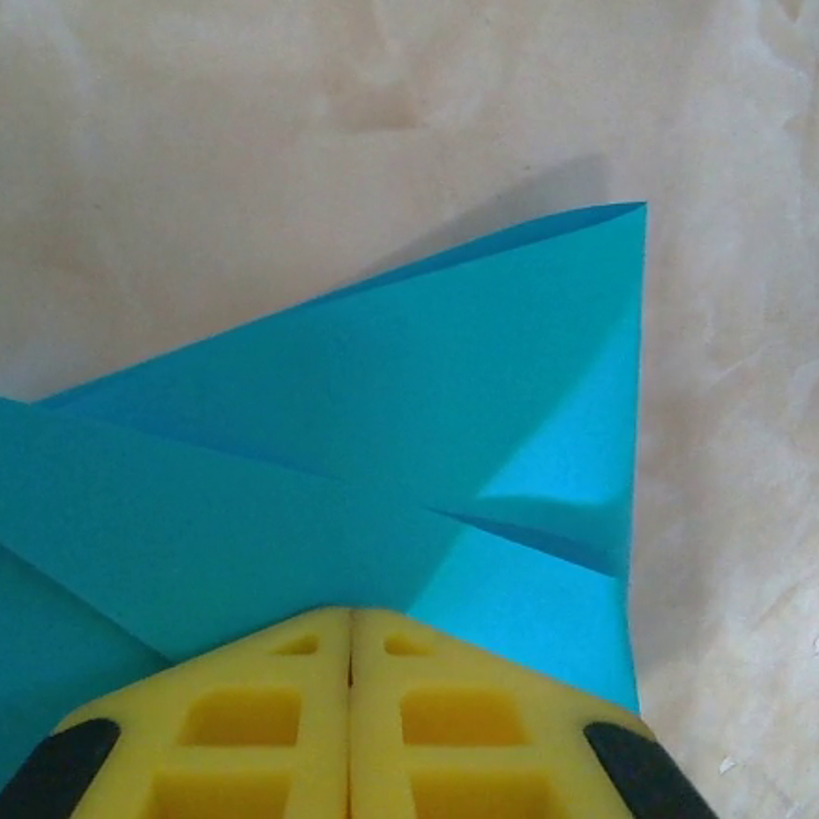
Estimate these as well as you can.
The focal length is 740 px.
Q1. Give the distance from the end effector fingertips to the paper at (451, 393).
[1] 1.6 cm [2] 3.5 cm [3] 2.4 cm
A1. 2

